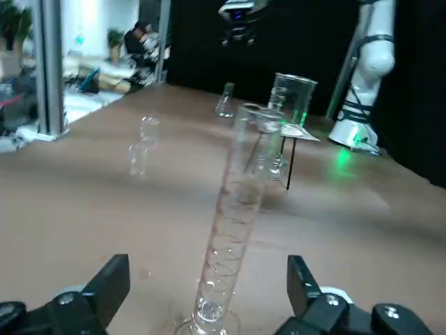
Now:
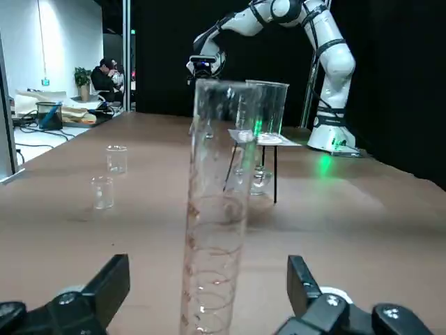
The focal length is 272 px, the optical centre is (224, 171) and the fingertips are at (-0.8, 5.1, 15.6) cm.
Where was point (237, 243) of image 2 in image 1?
[250, 221]
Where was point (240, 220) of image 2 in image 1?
[255, 202]
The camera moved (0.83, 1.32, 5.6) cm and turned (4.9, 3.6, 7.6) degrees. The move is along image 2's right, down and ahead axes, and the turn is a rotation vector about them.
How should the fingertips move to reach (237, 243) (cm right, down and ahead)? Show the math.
In image 1: (250, 221)
Lens distortion: small
Without the rotation = (250, 221) rotated by (-4.9, -3.6, -7.6) degrees = (241, 242)
Parallax in x = 241 - 237 = 4 px, too small to triangulate
Depth ≈ 14.1 cm
Right of the camera = (x - centre x) * depth / focal length = (237 - 224) * 14.1 / 272 = 0.7 cm
Down from the camera = (y - centre y) * depth / focal length = (243 - 171) * 14.1 / 272 = 3.7 cm
Offset = (right, down, depth) - fingertips = (0.7, 3.7, 14.1) - (-0.8, 5.1, 15.6) = (1.5, -1.4, -1.5) cm
Is that point where the fingertips would close? maybe
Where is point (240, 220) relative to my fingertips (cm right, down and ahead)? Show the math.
In image 1: (255, 202)
Lens distortion: small
Without the rotation = (255, 202) rotated by (-4.9, -3.6, -7.6) degrees = (244, 222)
Parallax in x = 244 - 240 = 4 px, too small to triangulate
Depth ≈ 13.7 cm
Right of the camera = (x - centre x) * depth / focal length = (240 - 224) * 13.7 / 272 = 0.8 cm
Down from the camera = (y - centre y) * depth / focal length = (220 - 171) * 13.7 / 272 = 2.5 cm
Offset = (right, down, depth) - fingertips = (0.8, 2.5, 13.7) - (-0.8, 5.1, 15.6) = (1.6, -2.6, -1.9) cm
Is that point where the fingertips would close? no
